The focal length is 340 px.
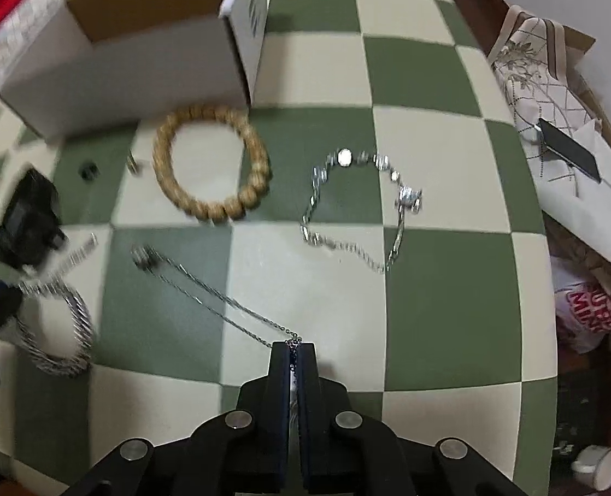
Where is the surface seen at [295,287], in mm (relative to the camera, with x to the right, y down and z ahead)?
(-4, 18, 157)

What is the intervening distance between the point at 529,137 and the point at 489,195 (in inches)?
18.39

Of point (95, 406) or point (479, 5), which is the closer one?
point (95, 406)

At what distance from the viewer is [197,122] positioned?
19.3 centimetres

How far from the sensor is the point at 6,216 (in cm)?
15.1

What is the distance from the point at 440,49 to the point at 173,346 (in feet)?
0.875

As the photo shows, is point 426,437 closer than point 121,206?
Yes

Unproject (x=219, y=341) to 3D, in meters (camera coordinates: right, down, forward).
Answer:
(-0.040, 0.044, 0.150)

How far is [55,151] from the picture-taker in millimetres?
198

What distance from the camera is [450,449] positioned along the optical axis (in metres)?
0.062

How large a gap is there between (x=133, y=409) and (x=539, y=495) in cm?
22.7

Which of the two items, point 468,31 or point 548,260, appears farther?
point 468,31

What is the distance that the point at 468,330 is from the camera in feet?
0.480

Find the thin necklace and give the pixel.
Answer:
(207, 296)

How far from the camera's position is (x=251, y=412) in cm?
7.8

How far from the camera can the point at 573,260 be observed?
0.444 m

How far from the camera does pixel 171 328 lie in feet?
0.502
